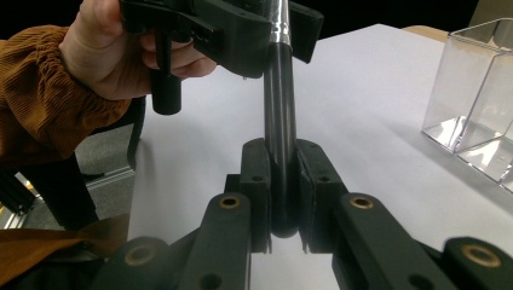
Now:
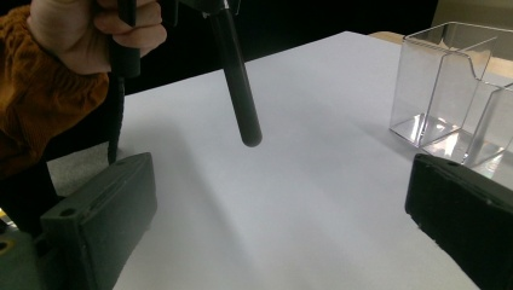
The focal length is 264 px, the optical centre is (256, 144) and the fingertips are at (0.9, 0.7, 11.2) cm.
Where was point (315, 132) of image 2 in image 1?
[341, 130]
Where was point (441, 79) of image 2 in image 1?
[488, 81]
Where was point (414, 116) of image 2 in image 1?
[450, 119]
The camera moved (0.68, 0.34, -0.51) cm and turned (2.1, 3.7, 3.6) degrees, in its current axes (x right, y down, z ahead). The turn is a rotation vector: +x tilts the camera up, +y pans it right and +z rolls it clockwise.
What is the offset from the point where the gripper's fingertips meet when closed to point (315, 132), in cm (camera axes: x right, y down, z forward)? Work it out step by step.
Match in image 1: (341, 130)
Lens distortion: small
With the camera's turn undone = (341, 130) rotated by (-2.1, -3.7, -3.6) degrees = (322, 135)
Shift in x = 322 − 315 = 7 px, too small to triangulate
Depth ≈ 31.0 cm
Right of the camera = (x − centre x) × depth / focal length = (315 − 256) × 31.0 / 264 = 6.9 cm
Down from the camera = (y − centre y) × depth / focal length = (132 − 144) × 31.0 / 264 = -1.4 cm
From the fingertips = (right, down, depth) − fingertips = (6.9, -1.4, 31.0) − (0.9, 0.7, 11.2) = (6.0, -2.1, 19.8) cm
Between the fingers? no
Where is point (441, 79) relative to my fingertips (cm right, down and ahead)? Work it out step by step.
Match in image 1: (488, 81)
Lens distortion: small
With the camera's turn undone = (488, 81) rotated by (-2.1, -3.7, -3.6) degrees = (454, 81)
Shift in x = 454 − 441 = 13 px
Pixels from centre = 454 − 256 = 198 px
Depth = (focal length × move right − pixels from centre × move ahead) / shift = (264 × 0.68 − 198 × (-0.51)) / 13 = (179.52 − (-100.98)) / 13 = 280.5 / 13 = 21.6 cm
Right of the camera ≈ 15.3 cm
Down from the camera ≈ -5.4 cm
From the fingertips = (right, down, depth) − fingertips = (15.3, -5.4, 21.6) − (0.9, 0.7, 11.2) = (14.4, -6.1, 10.4) cm
Between the fingers? no
